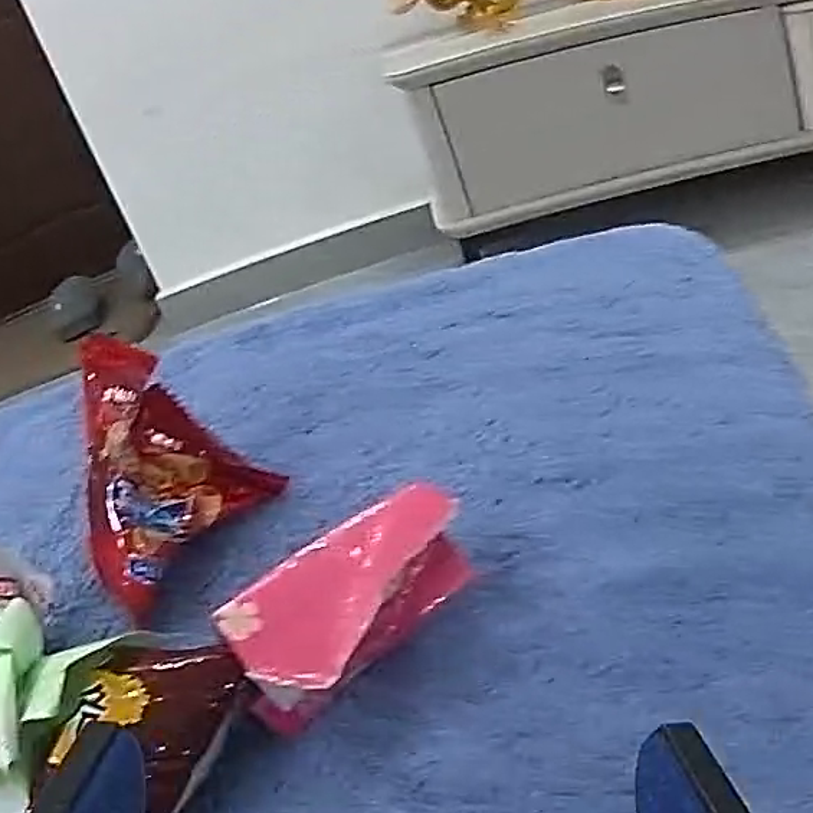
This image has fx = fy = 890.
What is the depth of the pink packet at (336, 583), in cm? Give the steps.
True size ≈ 3.5 cm
Endpoints: (307, 544), (387, 651)
Apparent size = sqrt((387 - 307)^2 + (651 - 544)^2) = 134 px
Distance from the camera = focal length * true size / apparent size = 890 * 3.5 / 134 = 23.2 cm
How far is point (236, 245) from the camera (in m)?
1.71
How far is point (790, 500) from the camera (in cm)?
23.6
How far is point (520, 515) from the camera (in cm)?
27.0
